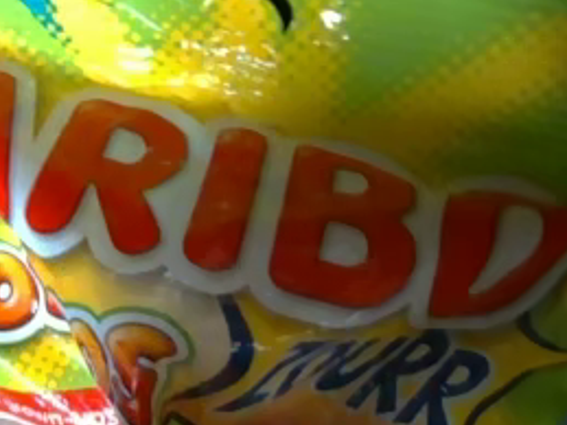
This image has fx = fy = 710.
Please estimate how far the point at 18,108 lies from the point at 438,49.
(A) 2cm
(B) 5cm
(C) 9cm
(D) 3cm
(B) 5cm
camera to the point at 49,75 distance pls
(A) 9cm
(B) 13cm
(A) 9cm
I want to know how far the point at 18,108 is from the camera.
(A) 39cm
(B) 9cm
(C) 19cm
(B) 9cm
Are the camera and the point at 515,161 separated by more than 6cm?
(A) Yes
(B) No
(A) Yes
